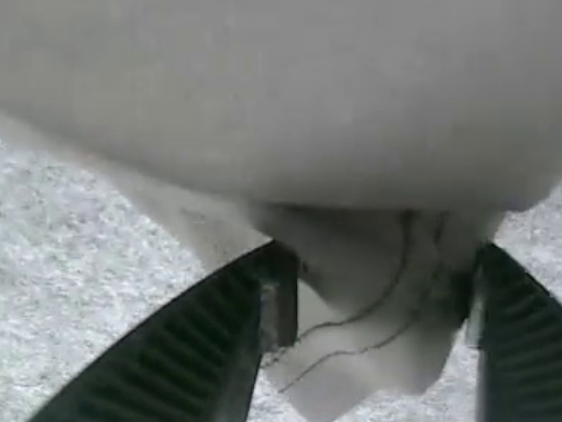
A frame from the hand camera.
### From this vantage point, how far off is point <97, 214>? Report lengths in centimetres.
16.8 centimetres

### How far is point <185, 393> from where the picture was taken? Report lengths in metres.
0.097 metres

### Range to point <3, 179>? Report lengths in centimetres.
16.5 centimetres

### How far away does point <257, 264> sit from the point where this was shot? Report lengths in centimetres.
12.6 centimetres

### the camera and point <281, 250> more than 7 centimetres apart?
Yes

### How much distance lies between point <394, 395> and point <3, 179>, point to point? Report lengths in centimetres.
11.7 centimetres

